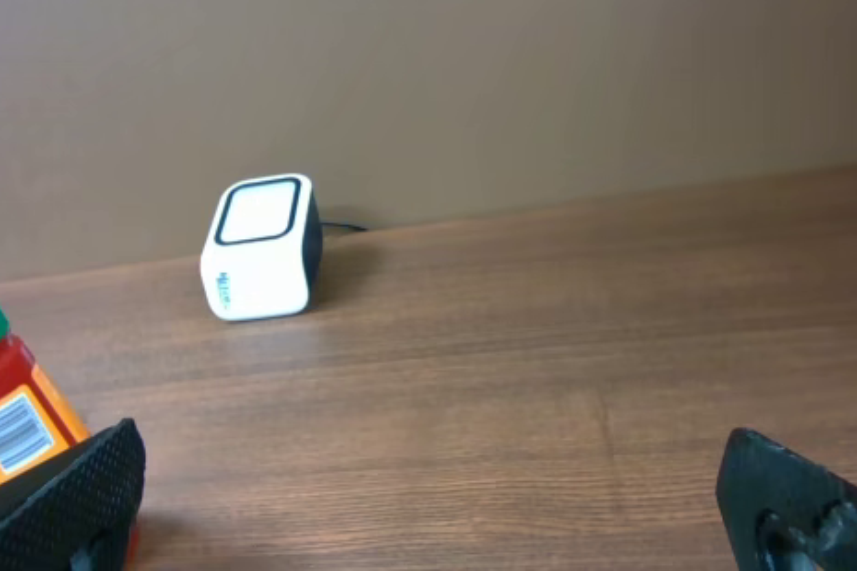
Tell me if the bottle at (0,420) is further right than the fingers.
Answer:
No.
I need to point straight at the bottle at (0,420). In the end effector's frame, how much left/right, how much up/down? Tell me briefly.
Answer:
You'd move 0.118 m left and 0.042 m down.
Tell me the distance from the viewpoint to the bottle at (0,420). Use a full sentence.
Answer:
In this image, the depth of the bottle at (0,420) is roughly 0.162 m.
